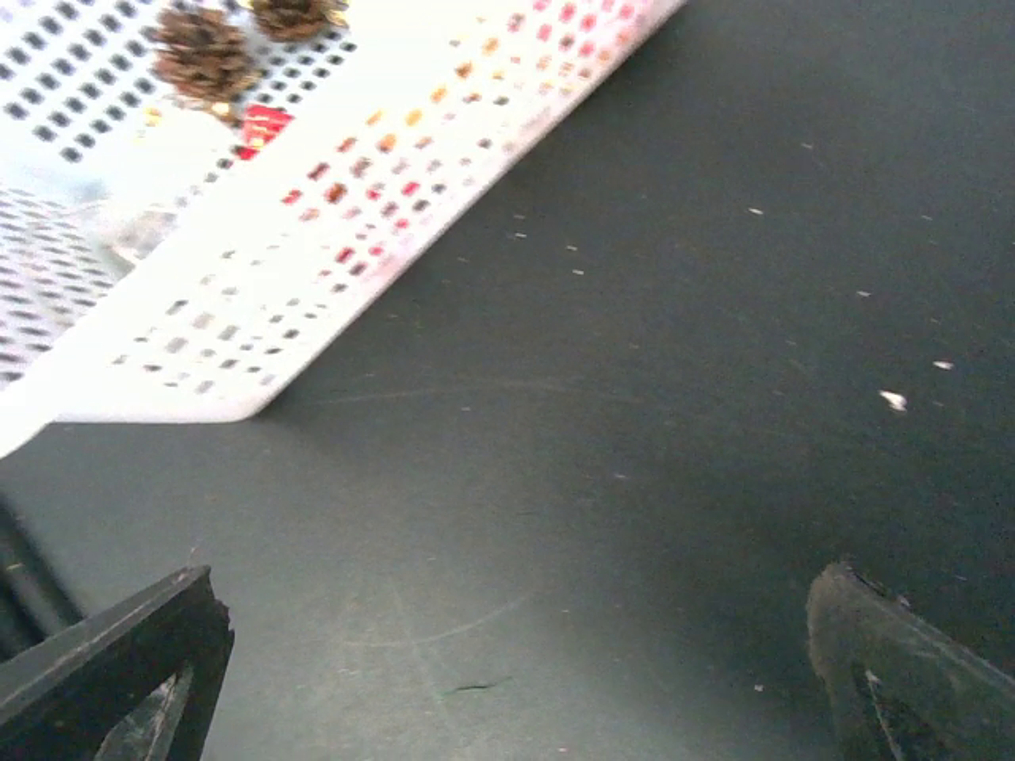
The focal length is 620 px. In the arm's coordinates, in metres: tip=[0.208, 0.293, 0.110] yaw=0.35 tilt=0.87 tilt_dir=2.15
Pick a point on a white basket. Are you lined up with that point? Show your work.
White basket: at (417, 107)
Where the gripper would land, going straight down: (606, 617)
Gap right in the image ≈ -0.035 m
Gap up in the image ≈ 0.133 m
Image right, in the arm's axes = (cos(yaw), sin(yaw)) = (cos(0.35), sin(0.35)) = (0.939, 0.343)
Image up, in the arm's axes = (-sin(yaw), cos(yaw)) = (-0.343, 0.939)
Move = gap right × image right + gap up × image up = -0.035 × (0.939, 0.343) + 0.133 × (-0.343, 0.939) = (-0.078, 0.113) m
Target = tip + move = (0.208, 0.293) + (-0.078, 0.113) = (0.130, 0.406) m
Distance to move = √((-0.078)² + 0.113²) = 0.137 m
Lined up (within 0.02 m)? 0.137 ≥ 0.02, so no
